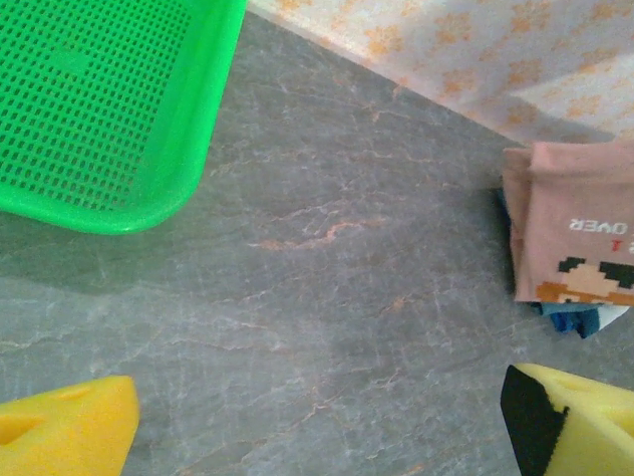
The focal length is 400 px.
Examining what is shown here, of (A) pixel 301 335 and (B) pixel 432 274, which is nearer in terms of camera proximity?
(A) pixel 301 335

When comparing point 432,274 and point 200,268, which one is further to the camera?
point 432,274

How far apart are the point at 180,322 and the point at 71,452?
0.281 m

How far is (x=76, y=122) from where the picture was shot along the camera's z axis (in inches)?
13.67

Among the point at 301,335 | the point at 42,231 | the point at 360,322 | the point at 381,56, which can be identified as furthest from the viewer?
the point at 381,56

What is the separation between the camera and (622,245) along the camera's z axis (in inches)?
18.17

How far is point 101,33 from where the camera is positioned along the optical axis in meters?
0.389

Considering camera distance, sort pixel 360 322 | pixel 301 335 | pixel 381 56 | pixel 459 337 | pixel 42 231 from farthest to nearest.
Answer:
pixel 381 56, pixel 459 337, pixel 360 322, pixel 301 335, pixel 42 231

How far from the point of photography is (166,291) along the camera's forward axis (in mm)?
341

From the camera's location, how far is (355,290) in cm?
43.5

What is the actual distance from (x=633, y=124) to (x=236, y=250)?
2.374 feet

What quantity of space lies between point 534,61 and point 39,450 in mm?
692

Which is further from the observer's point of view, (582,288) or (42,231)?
(582,288)

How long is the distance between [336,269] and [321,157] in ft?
0.460

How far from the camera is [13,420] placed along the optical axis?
6.9 cm

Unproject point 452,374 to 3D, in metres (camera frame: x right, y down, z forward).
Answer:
(0.158, 0.159, 0.459)

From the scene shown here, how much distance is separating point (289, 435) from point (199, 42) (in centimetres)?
40.3

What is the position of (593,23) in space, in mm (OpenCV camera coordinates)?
(364, -282, 519)

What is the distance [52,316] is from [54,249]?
0.177 ft

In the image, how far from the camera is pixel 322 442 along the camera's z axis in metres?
0.361

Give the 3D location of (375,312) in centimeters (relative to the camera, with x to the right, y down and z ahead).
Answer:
(6.5, 8.3, 43.7)

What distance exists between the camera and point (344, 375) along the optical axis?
0.394m

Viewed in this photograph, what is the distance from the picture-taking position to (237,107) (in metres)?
0.443
